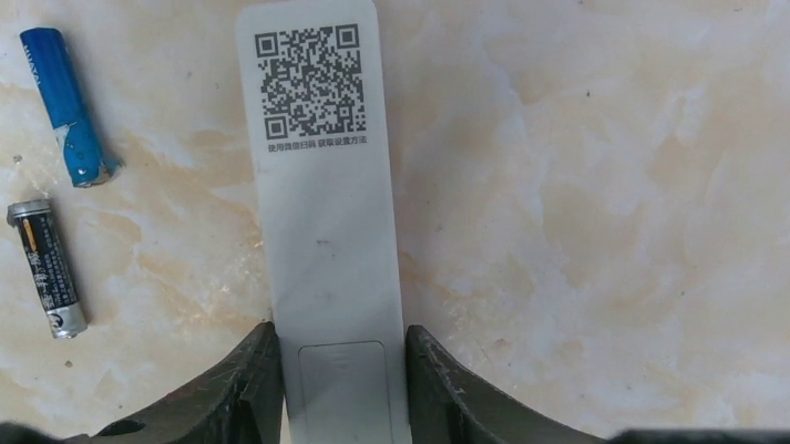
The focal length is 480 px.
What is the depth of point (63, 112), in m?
0.131
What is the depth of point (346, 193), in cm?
12.2
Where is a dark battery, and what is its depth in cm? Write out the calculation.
Position in the image: (30, 216)
Opposite edges: (24, 202), (77, 335)
Span in pixels = sqrt((77 - 24)^2 + (335 - 202)^2) = 143 px
Real span ≈ 4.2 cm
Distance = focal length * real span / span in pixels = 480 * 4.2 / 143 = 14.1 cm
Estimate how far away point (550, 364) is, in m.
0.154
